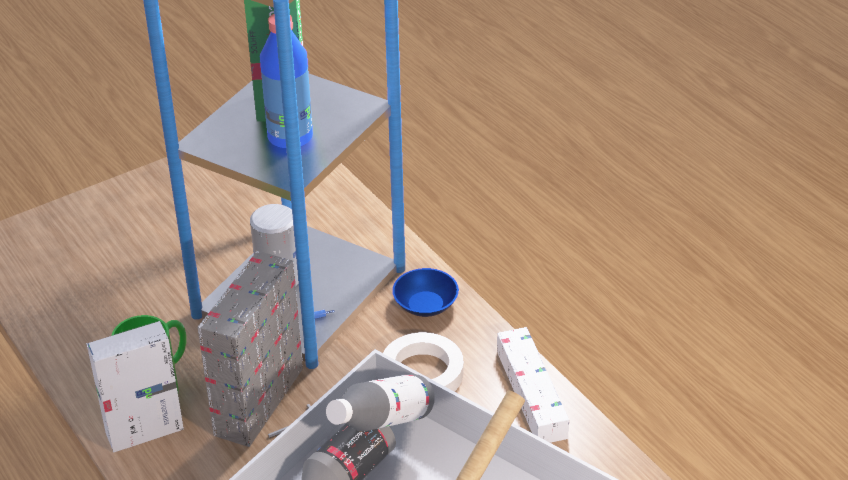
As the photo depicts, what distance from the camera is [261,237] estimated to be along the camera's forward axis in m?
2.219

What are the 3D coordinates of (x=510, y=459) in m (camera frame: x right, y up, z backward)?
(0.114, -0.288, -2.041)

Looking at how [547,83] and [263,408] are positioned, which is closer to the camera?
[263,408]

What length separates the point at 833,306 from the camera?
10.918 ft

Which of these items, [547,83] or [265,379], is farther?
[547,83]

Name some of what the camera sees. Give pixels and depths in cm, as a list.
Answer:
- box (532, 385): 210.5 cm

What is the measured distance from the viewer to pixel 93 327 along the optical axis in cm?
226.1

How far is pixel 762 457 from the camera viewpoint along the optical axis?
9.856 ft

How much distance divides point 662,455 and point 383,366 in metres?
1.067

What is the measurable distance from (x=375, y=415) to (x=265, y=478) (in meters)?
0.185

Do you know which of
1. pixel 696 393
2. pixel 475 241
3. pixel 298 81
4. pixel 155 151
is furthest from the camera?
pixel 155 151

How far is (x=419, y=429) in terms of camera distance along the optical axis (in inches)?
82.44

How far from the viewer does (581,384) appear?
316.1 centimetres

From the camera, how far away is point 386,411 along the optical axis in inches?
76.29

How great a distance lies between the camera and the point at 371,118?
212.3 cm

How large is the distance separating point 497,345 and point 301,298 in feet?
0.965

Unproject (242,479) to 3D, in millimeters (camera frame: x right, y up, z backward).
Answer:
(-228, -301, -1953)

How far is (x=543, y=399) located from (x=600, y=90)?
6.511 feet
